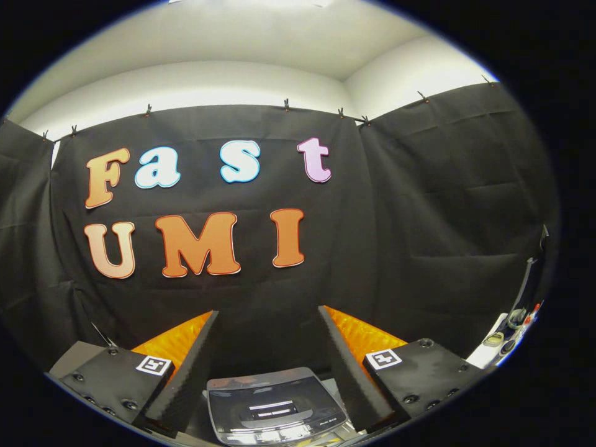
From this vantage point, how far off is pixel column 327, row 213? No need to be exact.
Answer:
Estimated at 109 cm.
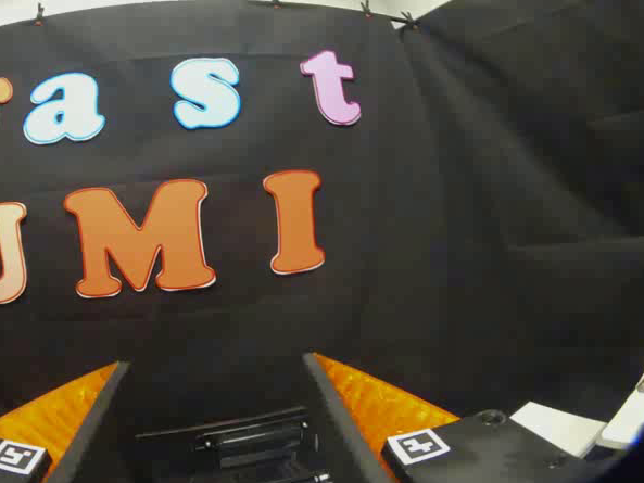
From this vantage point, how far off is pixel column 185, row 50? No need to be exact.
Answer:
Estimated at 88 cm.
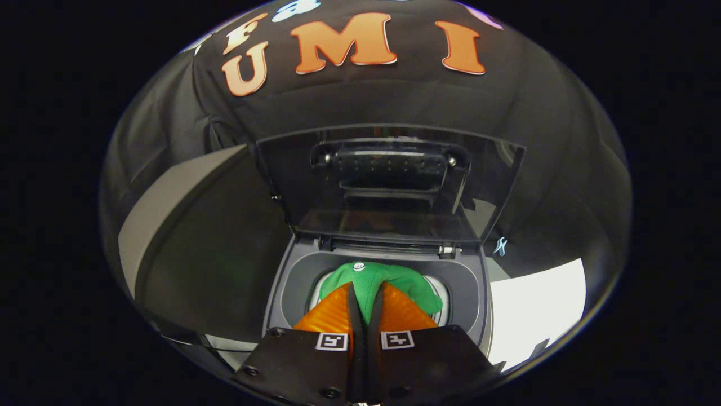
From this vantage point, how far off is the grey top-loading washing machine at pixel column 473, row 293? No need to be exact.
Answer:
Estimated at 25 cm.
